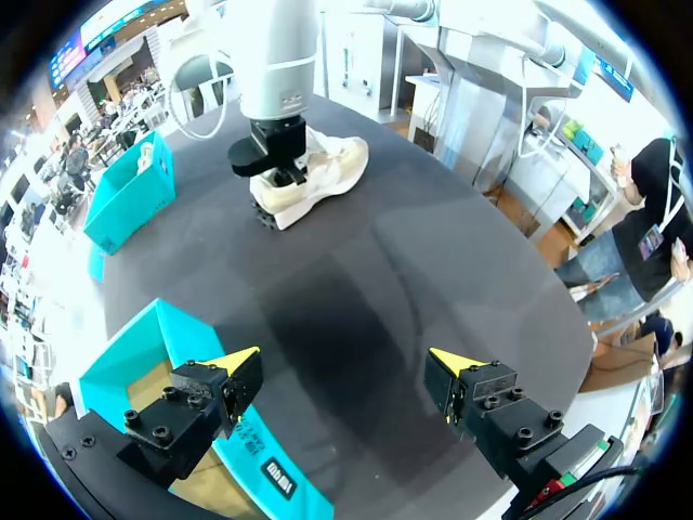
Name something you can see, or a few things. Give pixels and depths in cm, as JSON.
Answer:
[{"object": "sneaker", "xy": [321, 173], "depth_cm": 40.0}]

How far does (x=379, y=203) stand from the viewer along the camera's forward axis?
45.5 cm

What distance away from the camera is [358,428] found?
268mm

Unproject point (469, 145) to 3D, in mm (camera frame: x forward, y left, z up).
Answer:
(675, -464, 444)

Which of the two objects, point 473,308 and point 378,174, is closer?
point 473,308

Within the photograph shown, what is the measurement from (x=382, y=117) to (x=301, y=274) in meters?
2.21

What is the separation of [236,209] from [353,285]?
0.31m

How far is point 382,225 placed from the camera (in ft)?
1.41

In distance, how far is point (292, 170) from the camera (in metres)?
0.32

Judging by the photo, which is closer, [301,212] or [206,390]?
[206,390]

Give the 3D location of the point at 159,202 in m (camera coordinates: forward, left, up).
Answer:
(0.462, 0.508, 0.174)

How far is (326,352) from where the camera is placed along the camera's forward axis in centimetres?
32.3

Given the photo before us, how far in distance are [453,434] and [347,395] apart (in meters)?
0.18

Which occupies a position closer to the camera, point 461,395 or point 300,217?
point 461,395

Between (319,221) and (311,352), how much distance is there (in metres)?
0.24

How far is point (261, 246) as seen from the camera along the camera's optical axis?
0.41 metres

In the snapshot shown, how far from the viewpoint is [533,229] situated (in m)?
0.95

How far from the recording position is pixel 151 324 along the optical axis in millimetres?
223
